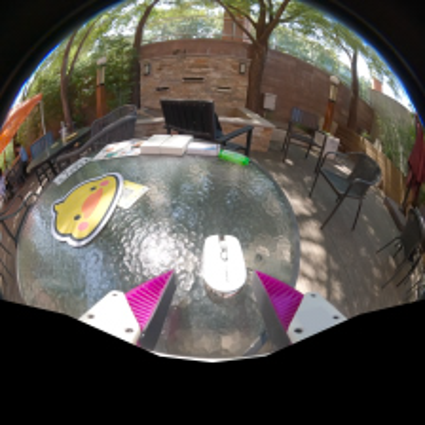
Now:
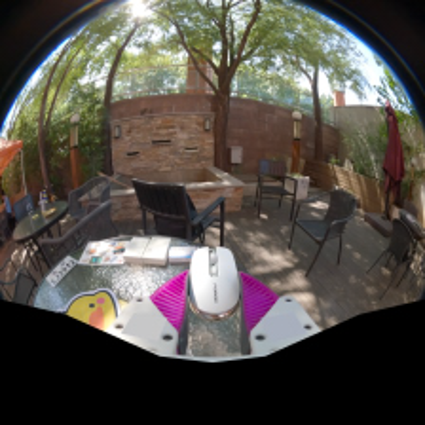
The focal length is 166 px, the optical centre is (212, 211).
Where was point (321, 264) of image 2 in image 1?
[337, 223]
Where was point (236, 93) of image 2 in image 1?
[274, 47]
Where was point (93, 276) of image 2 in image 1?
[104, 167]
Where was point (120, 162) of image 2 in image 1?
[148, 96]
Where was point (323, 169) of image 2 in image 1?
[354, 139]
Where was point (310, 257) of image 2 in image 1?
[327, 211]
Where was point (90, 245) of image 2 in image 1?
[108, 146]
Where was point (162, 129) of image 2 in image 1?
[194, 68]
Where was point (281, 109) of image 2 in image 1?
[320, 71]
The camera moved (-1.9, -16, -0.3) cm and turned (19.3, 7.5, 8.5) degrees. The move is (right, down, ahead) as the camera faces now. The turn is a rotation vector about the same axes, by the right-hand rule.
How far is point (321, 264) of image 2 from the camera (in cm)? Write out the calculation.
In image 1: (337, 223)
Lens distortion: too large to triangulate
Estimated depth ≈ 148.7 cm
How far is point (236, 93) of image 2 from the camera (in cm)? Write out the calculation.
In image 1: (274, 47)
Lens distortion: too large to triangulate
Estimated depth ≈ 376.2 cm
